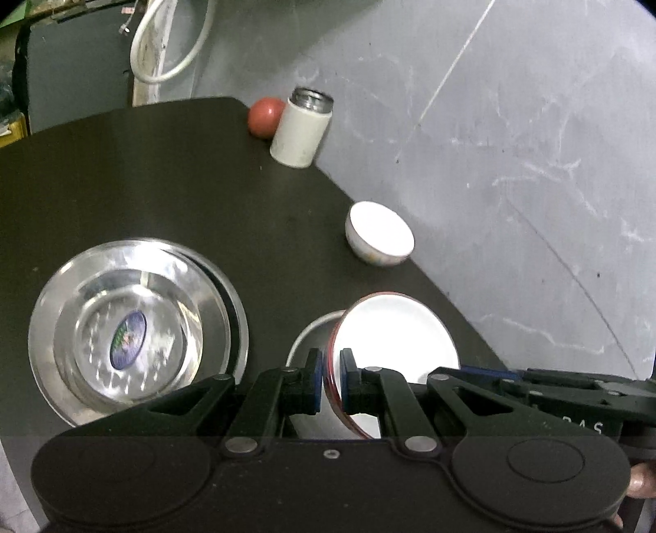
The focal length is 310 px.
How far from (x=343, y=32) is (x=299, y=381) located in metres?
0.438

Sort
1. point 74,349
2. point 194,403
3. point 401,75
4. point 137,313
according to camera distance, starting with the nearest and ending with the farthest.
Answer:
1. point 194,403
2. point 74,349
3. point 137,313
4. point 401,75

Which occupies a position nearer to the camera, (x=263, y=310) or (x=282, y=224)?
(x=263, y=310)

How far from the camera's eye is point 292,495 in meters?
0.043

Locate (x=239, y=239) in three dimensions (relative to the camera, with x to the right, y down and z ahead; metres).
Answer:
(-0.096, -0.044, 0.303)

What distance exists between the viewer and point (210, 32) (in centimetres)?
49.3

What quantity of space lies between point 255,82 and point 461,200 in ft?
1.410

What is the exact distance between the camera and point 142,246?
0.215m

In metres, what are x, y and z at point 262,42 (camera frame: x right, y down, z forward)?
(-0.127, -0.433, 0.417)

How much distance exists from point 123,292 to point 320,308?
180 mm

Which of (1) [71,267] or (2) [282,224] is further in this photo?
(2) [282,224]

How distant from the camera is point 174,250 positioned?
0.228 metres

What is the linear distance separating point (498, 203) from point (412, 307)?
0.200 metres

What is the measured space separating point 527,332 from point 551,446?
0.332 m

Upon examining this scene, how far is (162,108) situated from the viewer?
1.321 ft

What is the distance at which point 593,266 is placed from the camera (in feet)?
0.779

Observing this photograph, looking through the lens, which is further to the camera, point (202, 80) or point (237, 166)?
point (202, 80)

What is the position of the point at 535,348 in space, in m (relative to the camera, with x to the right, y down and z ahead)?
(0.251, 0.082, 0.316)

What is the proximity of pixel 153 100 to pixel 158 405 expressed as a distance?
837 mm

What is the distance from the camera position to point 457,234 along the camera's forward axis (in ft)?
1.130

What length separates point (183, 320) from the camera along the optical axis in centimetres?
21.6

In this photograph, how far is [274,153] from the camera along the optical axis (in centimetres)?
41.3

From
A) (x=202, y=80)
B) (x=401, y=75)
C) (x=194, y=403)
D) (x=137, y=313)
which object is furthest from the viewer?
(x=202, y=80)
